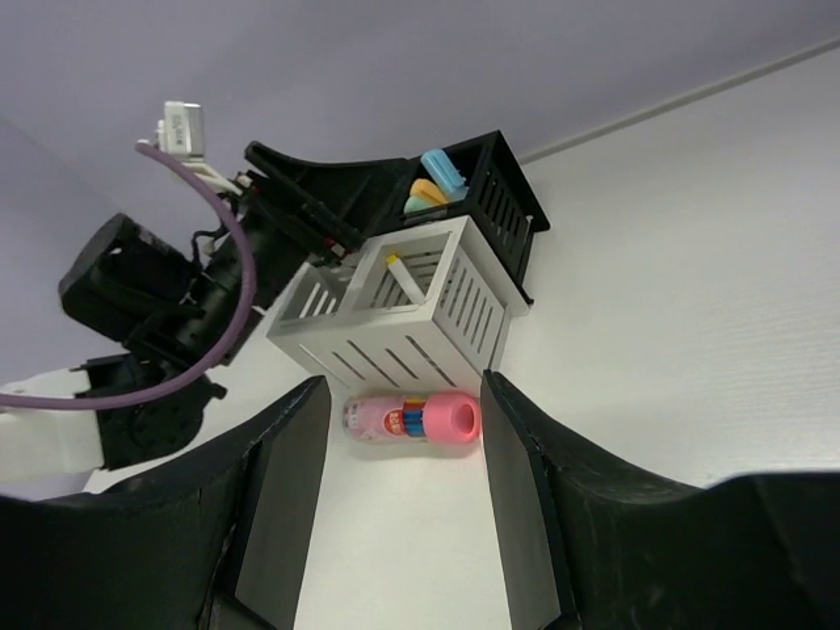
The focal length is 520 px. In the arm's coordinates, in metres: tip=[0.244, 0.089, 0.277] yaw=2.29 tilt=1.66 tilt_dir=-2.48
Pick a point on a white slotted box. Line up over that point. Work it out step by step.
White slotted box: pixel (348, 324)
Spot straight below the gripper: (649, 619)
Offset right in the image: about -0.136 m
Offset up in the image: about 0.200 m
Image right, in the arm's axes = (cos(yaw), sin(yaw)) = (cos(2.29), sin(2.29)) = (-0.659, 0.752)
Image up, in the arm's axes = (-sin(yaw), cos(yaw)) = (-0.752, -0.659)
Move = offset right * image right + offset up * image up = -0.136 * (-0.659, 0.752) + 0.200 * (-0.752, -0.659) = (-0.061, -0.234) m
New position = tip + move = (0.244, 0.089) + (-0.061, -0.234) = (0.183, -0.145) m
Length of the move = sqrt((-0.061)^2 + (-0.234)^2) = 0.242 m
Lined up before moving (within 0.02 m)? 0.242 >= 0.02, so no
